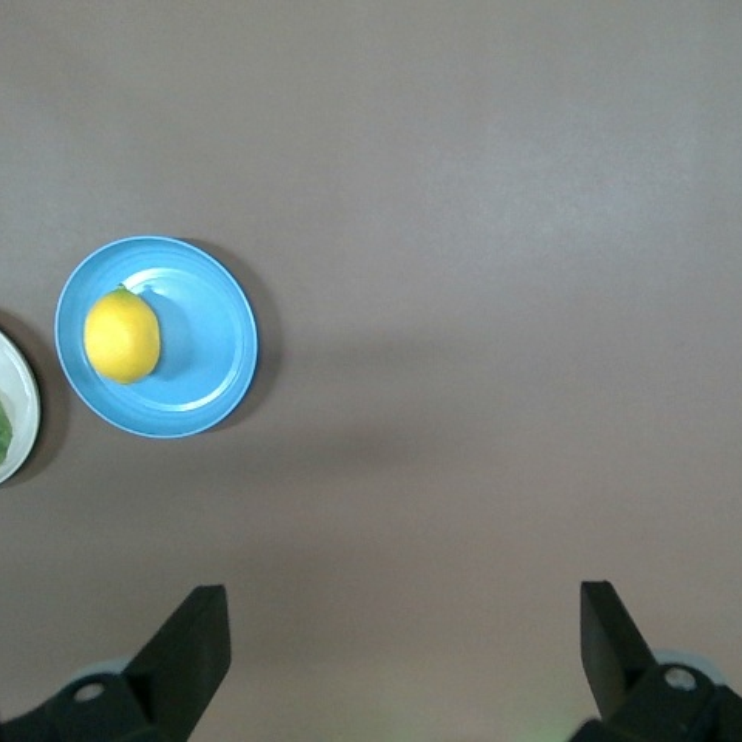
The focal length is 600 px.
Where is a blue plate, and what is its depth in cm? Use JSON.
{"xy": [200, 379], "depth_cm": 59.7}
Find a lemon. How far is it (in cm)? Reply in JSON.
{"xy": [121, 323], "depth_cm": 54.1}
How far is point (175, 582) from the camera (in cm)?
64.7
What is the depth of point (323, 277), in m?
0.586
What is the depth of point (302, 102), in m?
0.559
